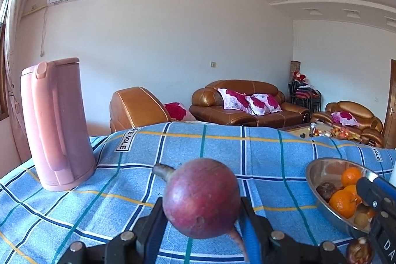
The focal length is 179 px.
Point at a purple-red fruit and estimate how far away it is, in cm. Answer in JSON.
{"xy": [202, 198], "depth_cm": 8.5}
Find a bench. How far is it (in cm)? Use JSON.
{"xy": [62, 234], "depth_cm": 16.3}
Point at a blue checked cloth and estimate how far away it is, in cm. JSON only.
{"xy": [62, 219], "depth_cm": 18.7}
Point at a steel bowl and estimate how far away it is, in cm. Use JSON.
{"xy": [324, 167], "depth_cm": 29.8}
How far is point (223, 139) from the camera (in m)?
0.343
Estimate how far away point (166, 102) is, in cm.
246.3
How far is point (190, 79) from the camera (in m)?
2.528
